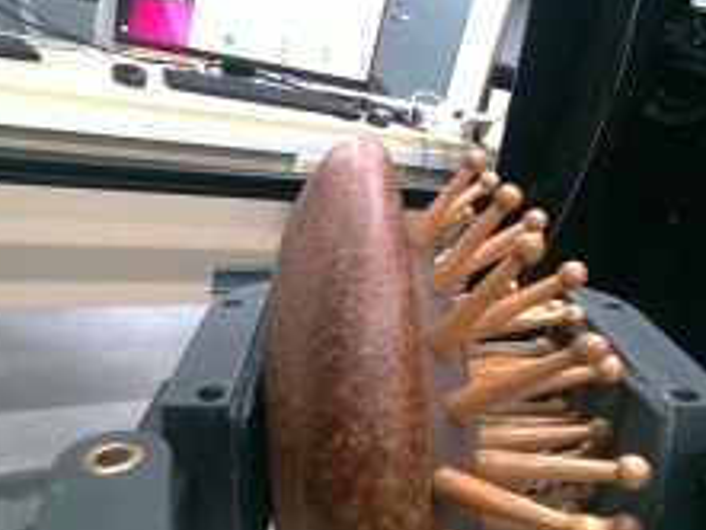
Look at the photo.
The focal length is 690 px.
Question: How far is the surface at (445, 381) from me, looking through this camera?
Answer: Looks like 9.2 cm.

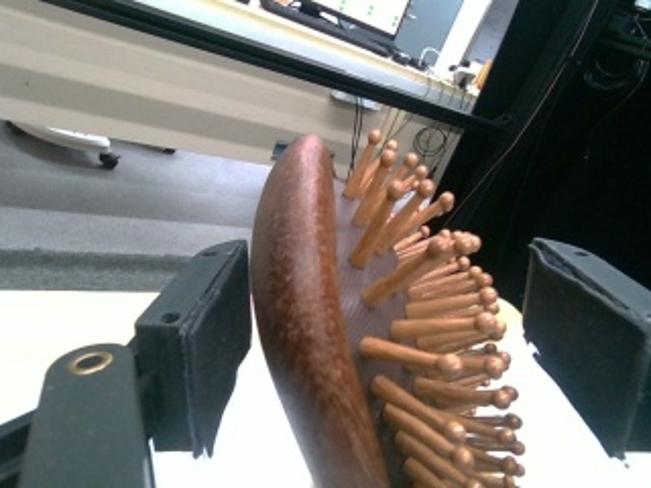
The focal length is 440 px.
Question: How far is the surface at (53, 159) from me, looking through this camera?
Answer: Looks like 159.9 cm.

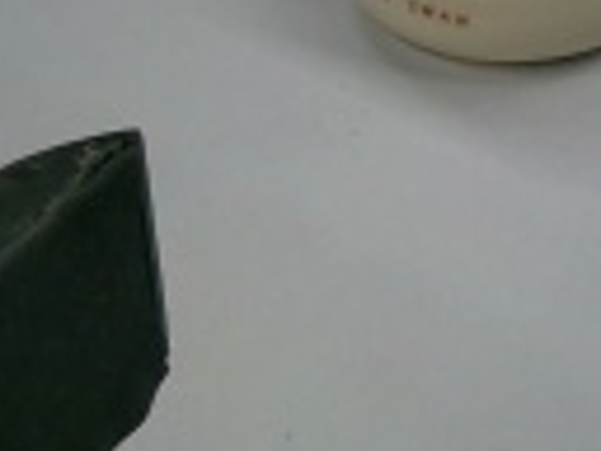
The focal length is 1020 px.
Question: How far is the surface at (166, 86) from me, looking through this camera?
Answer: Looks like 29.2 cm.

